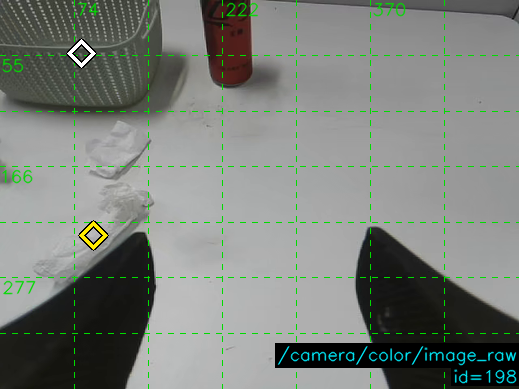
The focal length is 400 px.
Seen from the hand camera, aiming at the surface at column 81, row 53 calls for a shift up.
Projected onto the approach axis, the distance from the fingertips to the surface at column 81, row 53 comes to 32.6 centimeters.
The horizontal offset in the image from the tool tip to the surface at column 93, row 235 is 13.9 centimeters to the left.
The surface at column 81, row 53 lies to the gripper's left.
